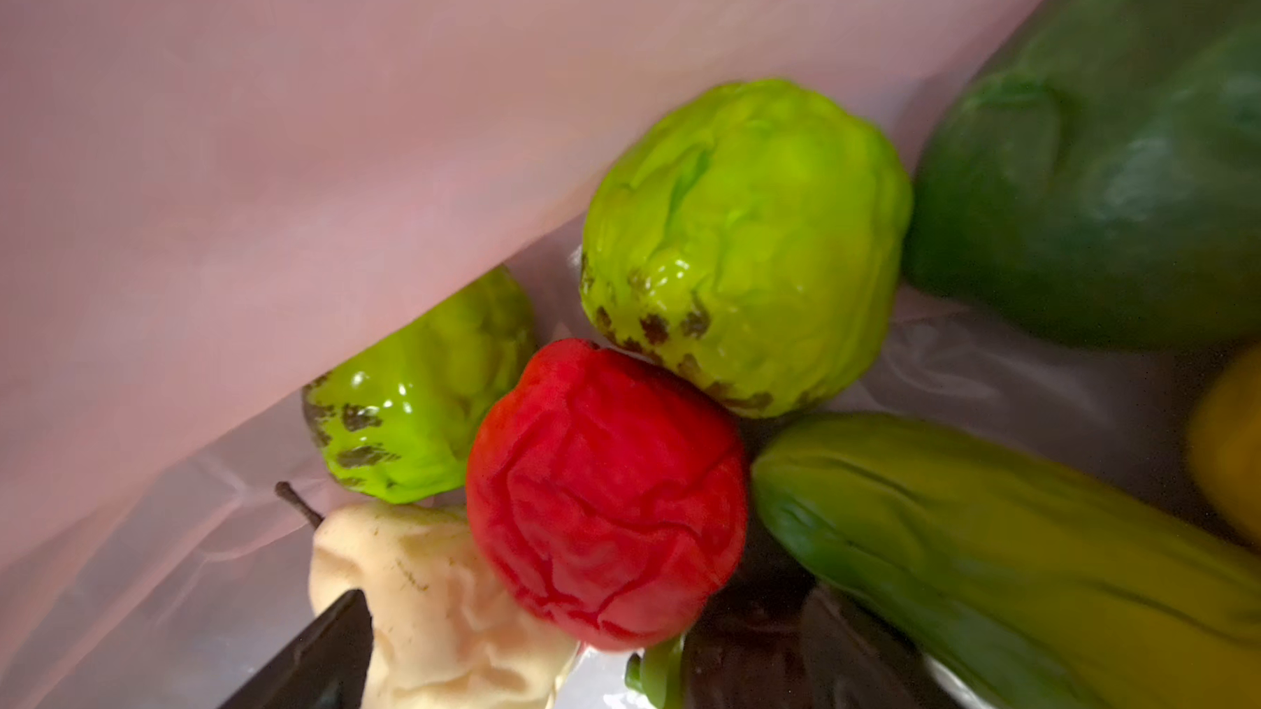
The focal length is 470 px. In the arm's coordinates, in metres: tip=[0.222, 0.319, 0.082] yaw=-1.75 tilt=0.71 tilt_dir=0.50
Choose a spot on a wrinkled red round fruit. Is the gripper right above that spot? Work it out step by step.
Wrinkled red round fruit: pixel (601, 496)
Where the gripper would land: (592, 596)
Offset right in the image ≈ 0.003 m
Offset up in the image ≈ 0.020 m
Image right, in the arm's axes = (cos(yaw), sin(yaw)) = (cos(-1.75), sin(-1.75)) = (-0.178, -0.984)
Image up, in the arm's axes = (-sin(yaw), cos(yaw)) = (0.984, -0.178)
Move = offset right × image right + offset up × image up = 0.003 × (-0.178, -0.984) + 0.020 × (0.984, -0.178) = (0.019, -0.007) m
Goal = tip + move = (0.222, 0.319) + (0.019, -0.007) = (0.241, 0.312) m
Distance to move = √(0.019² + (-0.007)²) = 0.02025 m
Lined up (within 0.02 m)? 0.02025 ≥ 0.02, so no
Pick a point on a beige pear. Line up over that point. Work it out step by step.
Beige pear: pixel (442, 634)
Where the gripper would land: (592, 596)
Offset right in the image ≈ -0.047 m
Offset up in the image ≈ -0.021 m
Image right, in the arm's axes = (cos(yaw), sin(yaw)) = (cos(-1.75), sin(-1.75)) = (-0.178, -0.984)
Image up, in the arm's axes = (-sin(yaw), cos(yaw)) = (0.984, -0.178)
Move = offset right × image right + offset up × image up = -0.047 × (-0.178, -0.984) + (-0.021) × (0.984, -0.178) = (-0.012, 0.050) m
Goal = tip + move = (0.222, 0.319) + (-0.012, 0.050) = (0.210, 0.369) m
Distance to move = √((-0.012)² + 0.050²) = 0.051 m
Lined up before moving (within 0.02 m)? 0.051 ≥ 0.02, so no
